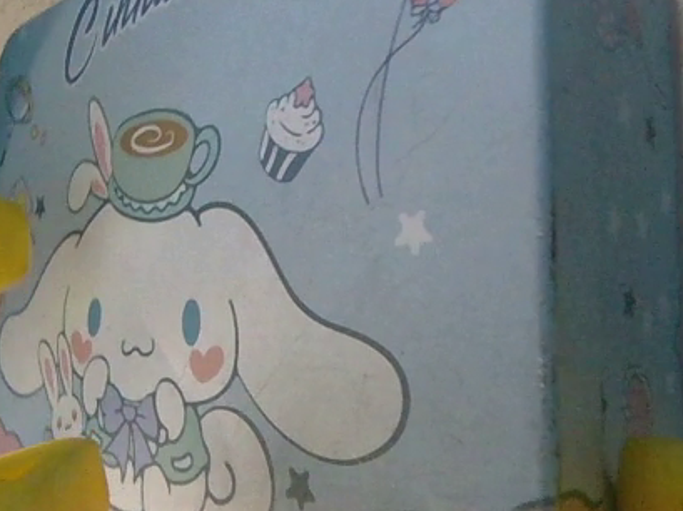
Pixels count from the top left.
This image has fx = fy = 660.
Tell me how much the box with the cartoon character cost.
I can't tell what the box cost from a photo.

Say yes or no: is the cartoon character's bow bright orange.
No, the bow is purple.

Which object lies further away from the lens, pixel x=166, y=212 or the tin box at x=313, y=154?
pixel x=166, y=212

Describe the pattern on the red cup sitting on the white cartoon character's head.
The cup on the character's head is actually green, with a pale scalloped band near its base.

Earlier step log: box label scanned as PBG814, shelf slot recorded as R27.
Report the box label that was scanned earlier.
PBG814

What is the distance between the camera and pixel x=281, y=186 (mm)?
100 mm

